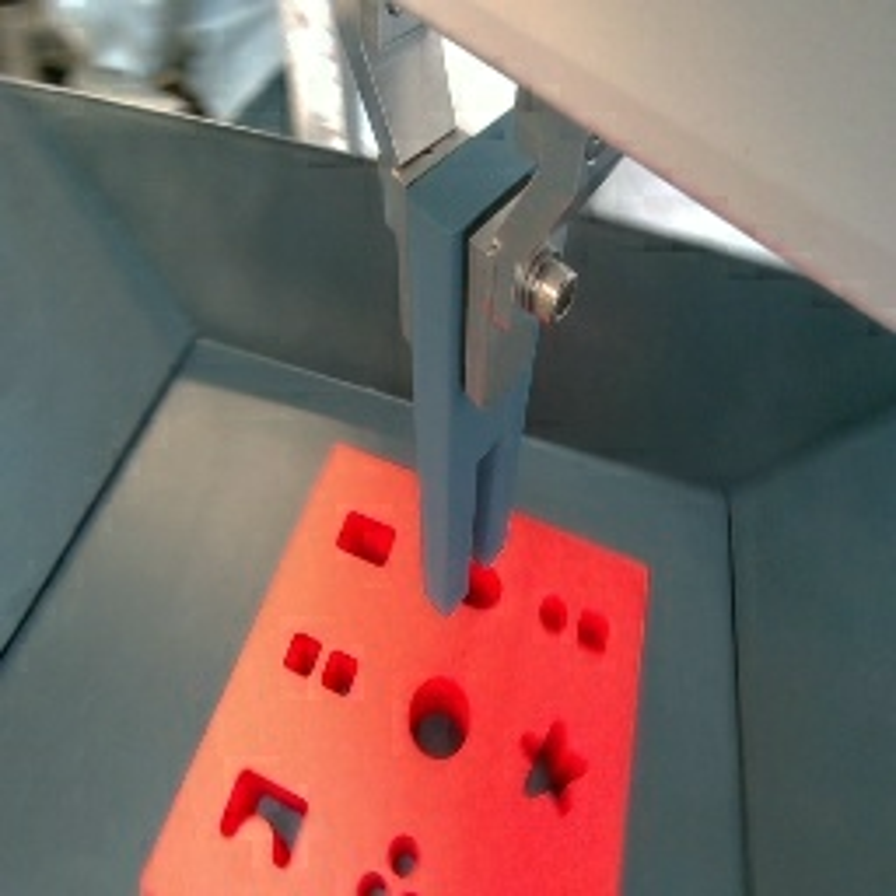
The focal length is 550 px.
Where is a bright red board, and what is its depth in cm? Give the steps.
Pixel: (344, 656)
Endpoints: (235, 667), (624, 816)
Size in the image = √((624 − 235)² + (816 − 667)²) = 417 px
True size ≈ 23.0 cm
Distance = focal length × true size ÷ size in the image = 550 × 23.0 ÷ 417 = 30.3 cm
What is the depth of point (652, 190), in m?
0.478
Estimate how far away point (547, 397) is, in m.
0.450
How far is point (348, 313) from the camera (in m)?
0.461
